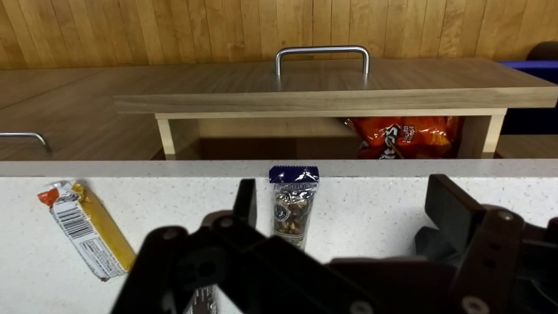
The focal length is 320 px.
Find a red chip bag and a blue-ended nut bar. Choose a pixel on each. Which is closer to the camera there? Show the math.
Red chip bag: at (406, 134), depth ≈ 37.2 cm
Blue-ended nut bar: at (292, 214), depth ≈ 29.7 cm
Depths: 29.7 < 37.2
Closer to the camera: blue-ended nut bar
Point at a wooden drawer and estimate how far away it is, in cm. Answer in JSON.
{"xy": [331, 100], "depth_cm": 31.2}
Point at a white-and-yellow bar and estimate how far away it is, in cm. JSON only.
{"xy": [94, 237], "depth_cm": 32.0}
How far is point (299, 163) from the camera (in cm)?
32.2
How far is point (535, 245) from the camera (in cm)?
10.4
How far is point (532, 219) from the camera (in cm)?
29.9
